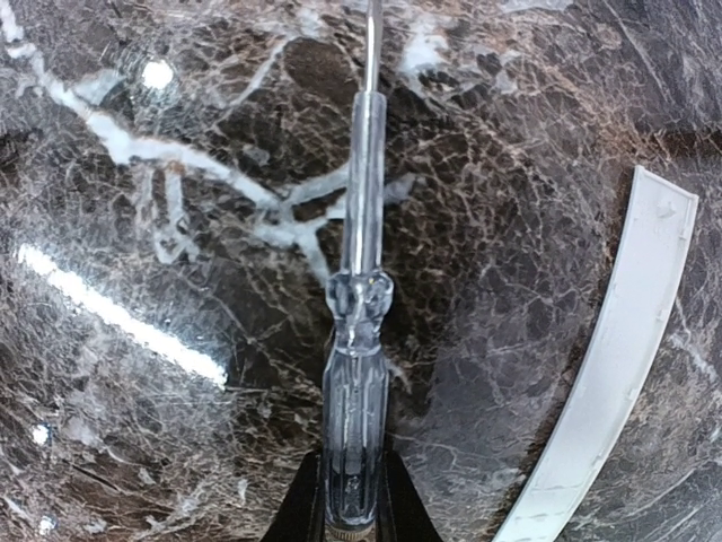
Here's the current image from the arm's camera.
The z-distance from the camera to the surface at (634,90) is 0.076 meters.
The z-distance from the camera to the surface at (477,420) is 0.095 meters.
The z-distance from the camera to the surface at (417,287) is 0.085 meters.
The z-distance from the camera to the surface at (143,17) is 0.067 meters.
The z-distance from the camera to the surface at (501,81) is 0.075 meters.
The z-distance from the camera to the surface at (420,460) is 0.097 meters.
